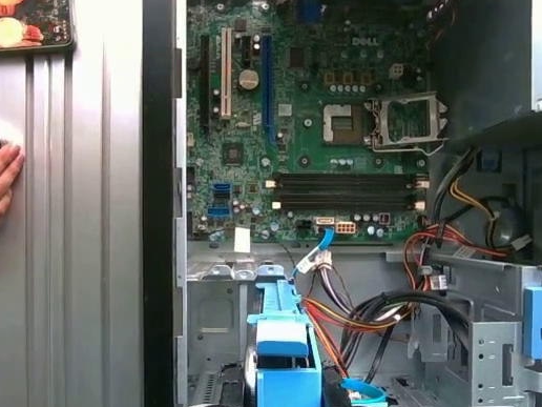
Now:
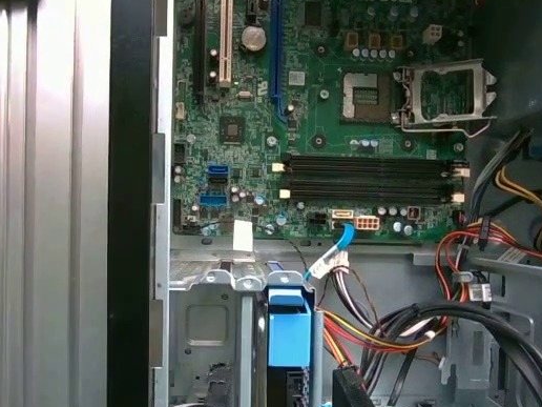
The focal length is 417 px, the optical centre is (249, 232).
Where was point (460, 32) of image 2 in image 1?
[418, 69]
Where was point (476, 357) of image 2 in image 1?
[435, 335]
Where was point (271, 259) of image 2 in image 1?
[267, 259]
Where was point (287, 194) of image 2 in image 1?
[278, 205]
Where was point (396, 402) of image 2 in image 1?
[374, 376]
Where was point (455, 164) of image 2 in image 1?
[417, 177]
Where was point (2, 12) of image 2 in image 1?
[44, 63]
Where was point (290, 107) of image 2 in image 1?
[279, 134]
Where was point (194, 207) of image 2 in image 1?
[203, 218]
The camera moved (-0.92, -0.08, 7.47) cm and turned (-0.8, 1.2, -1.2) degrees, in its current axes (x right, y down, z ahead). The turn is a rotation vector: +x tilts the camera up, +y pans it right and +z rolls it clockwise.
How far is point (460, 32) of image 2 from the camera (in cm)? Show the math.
In image 1: (418, 69)
Lens distortion: small
Without the rotation = (418, 69) rotated by (0.8, -1.2, 1.2) degrees = (412, 67)
Shift in x = 412 - 460 = -48 px
Pixels from centre = 412 - 249 = 163 px
Depth = (focal length * move right - pixels from centre * move ahead) / shift = (417 * (-0.92) - 163 * 7.47) / (-48) = (-383.64 - 1217.61) / (-48) = -1601.25 / (-48) = 33.4 cm
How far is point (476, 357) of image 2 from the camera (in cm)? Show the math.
In image 1: (435, 335)
Lens distortion: small
Without the rotation = (435, 335) rotated by (0.8, -1.2, 1.2) degrees = (422, 332)
Shift in x = 422 - 476 = -54 px
Pixels from centre = 422 - 249 = 173 px
Depth = (focal length * move right - pixels from centre * move ahead) / shift = (417 * (-0.92) - 173 * 7.47) / (-54) = (-383.64 - 1292.31) / (-54) = -1675.95 / (-54) = 31.0 cm
